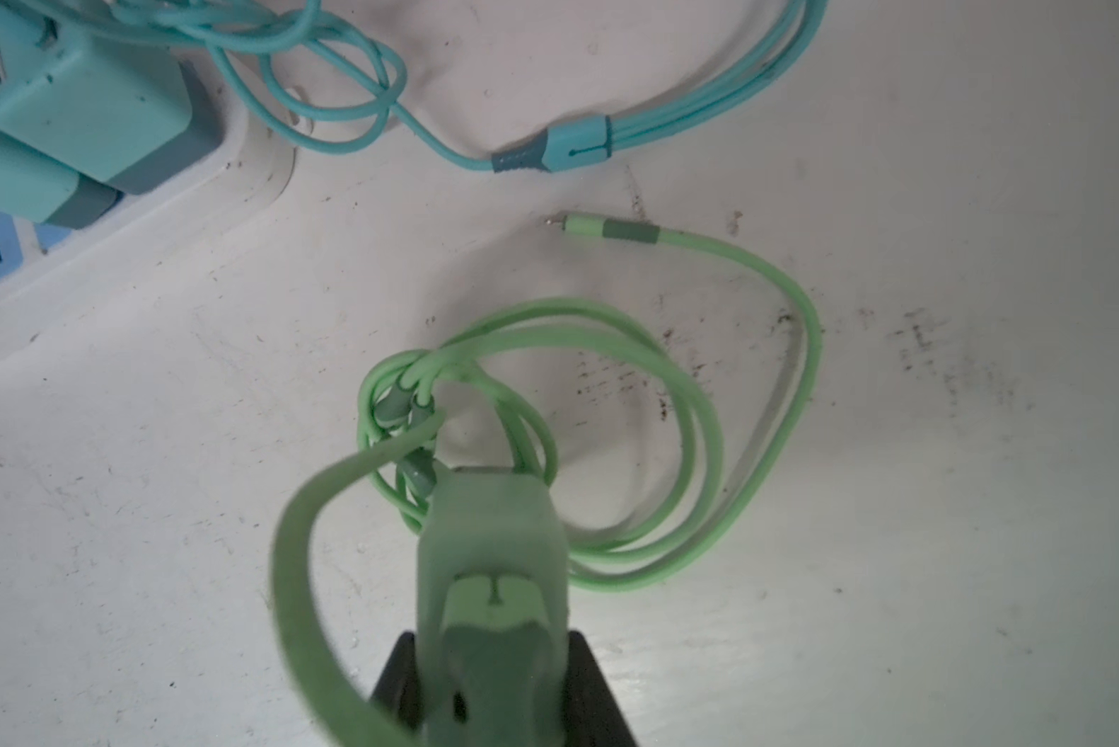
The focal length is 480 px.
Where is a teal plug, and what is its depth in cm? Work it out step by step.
Position in the image: (94, 98)
Edge pixels: (59, 160), (118, 41)
Size in pixels = √((118 − 59)² + (160 − 41)²) = 133 px
Physical size ≈ 3.9 cm
Distance from the camera = focal length × physical size ÷ size in pixels = 480 × 3.9 ÷ 133 = 14.1 cm
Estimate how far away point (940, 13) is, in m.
0.151
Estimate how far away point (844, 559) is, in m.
0.150
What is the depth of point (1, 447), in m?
0.211
